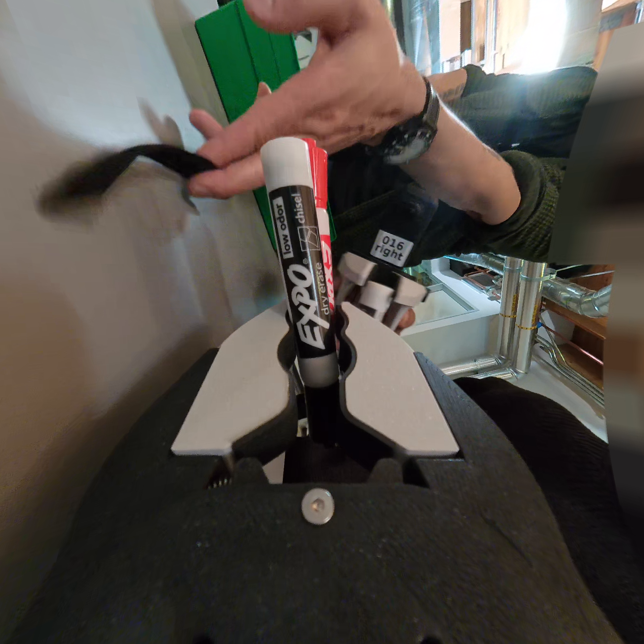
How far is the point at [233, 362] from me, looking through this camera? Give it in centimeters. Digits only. 8.9
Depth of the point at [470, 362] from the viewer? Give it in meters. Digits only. 3.186
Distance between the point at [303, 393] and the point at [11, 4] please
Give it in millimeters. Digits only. 341
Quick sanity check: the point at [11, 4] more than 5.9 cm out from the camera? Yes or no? yes
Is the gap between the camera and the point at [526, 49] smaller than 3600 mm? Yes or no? yes
